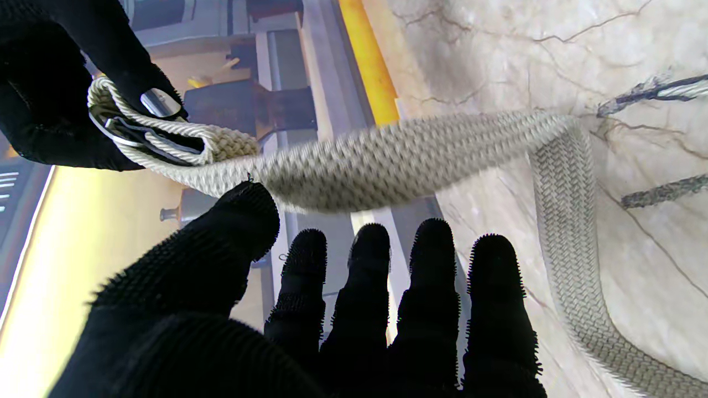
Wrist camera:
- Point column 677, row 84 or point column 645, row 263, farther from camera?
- point column 645, row 263
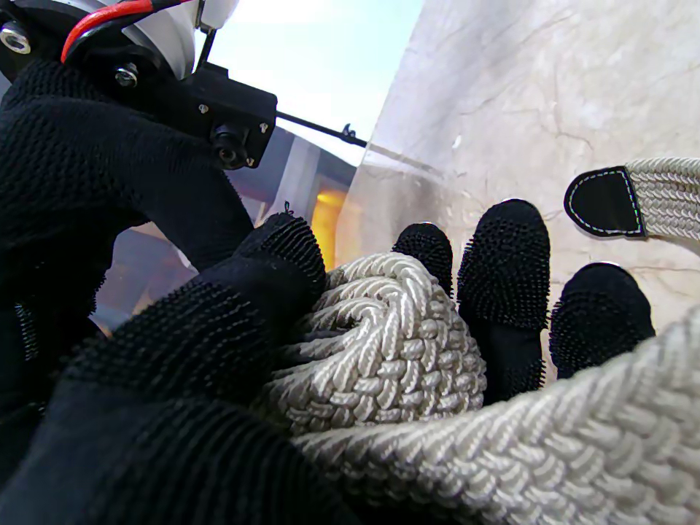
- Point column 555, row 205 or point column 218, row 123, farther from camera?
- point column 555, row 205
